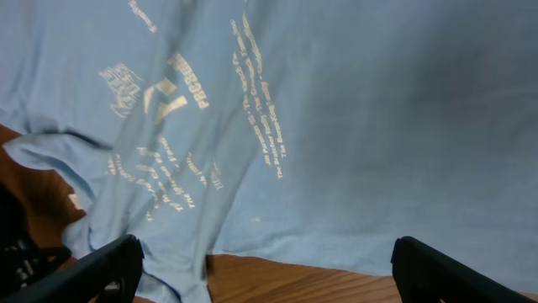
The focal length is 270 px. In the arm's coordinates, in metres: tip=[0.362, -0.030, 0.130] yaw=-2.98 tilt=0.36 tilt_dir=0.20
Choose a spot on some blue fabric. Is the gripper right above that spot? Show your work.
Blue fabric: pixel (380, 88)
Going straight down, the gripper lands at: (331, 123)
Error right in the picture ≈ 0.031 m
Error up in the picture ≈ 0.029 m
Picture right, in the arm's axes = (cos(yaw), sin(yaw)) = (cos(-2.98), sin(-2.98)) = (-0.987, -0.161)
Picture up, in the arm's axes = (-sin(yaw), cos(yaw)) = (0.161, -0.987)
Move = error right · picture right + error up · picture up = 0.031 · (-0.987, -0.161) + 0.029 · (0.161, -0.987) = (-0.026, -0.034) m
Target = tip + move = (0.362, -0.030) + (-0.026, -0.034) = (0.336, -0.064) m
Length of the move = √((-0.026)² + (-0.034)²) = 0.043 m
Lined up (within 0.02 m)? 0.043 ≥ 0.02, so no
